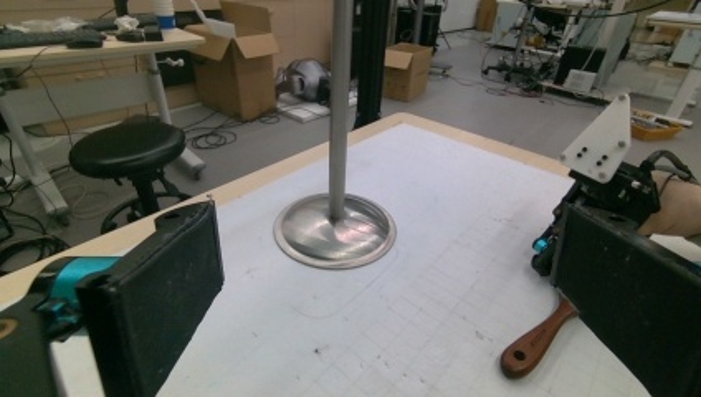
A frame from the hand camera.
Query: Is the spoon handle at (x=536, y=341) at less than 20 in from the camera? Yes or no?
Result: Yes.
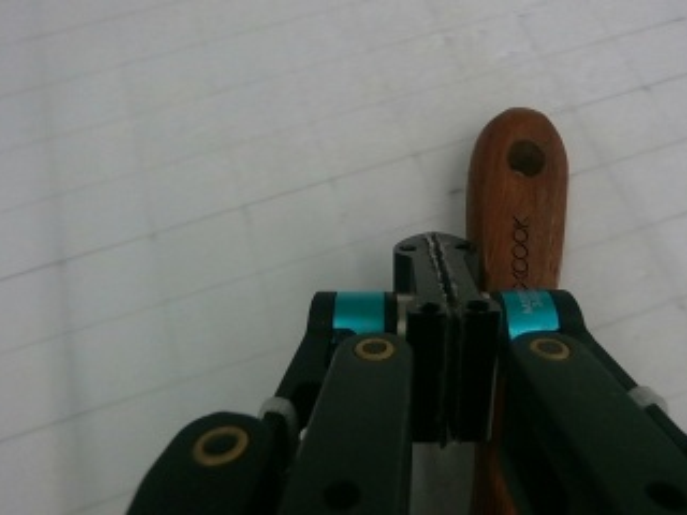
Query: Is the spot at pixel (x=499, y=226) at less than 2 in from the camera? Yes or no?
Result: No.
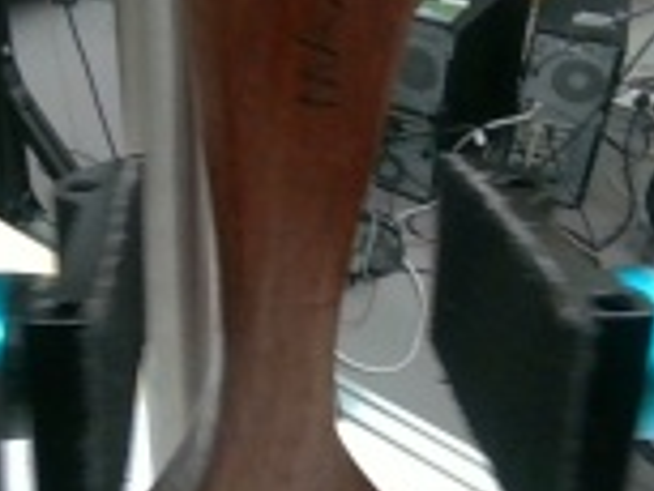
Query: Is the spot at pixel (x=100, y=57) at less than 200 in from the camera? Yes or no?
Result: Yes.
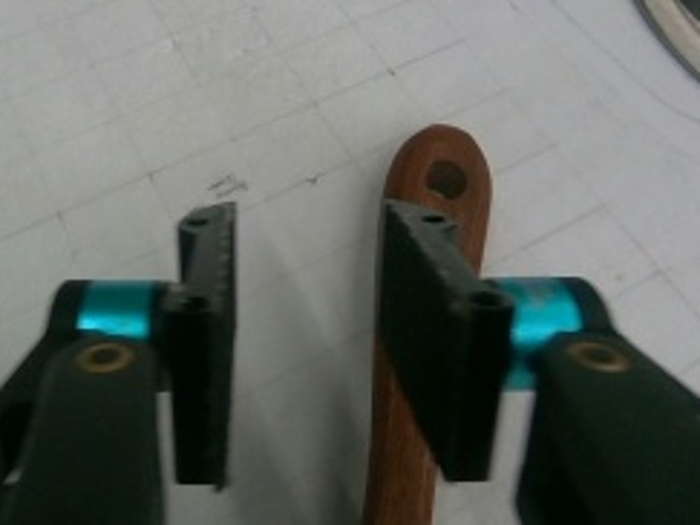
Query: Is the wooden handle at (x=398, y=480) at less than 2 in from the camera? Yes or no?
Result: No.
